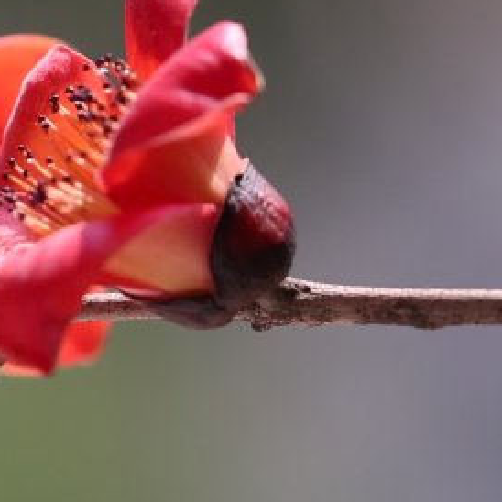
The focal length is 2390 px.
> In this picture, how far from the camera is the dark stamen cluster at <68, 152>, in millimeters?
675 mm
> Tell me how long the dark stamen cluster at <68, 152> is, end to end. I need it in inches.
2.1 in
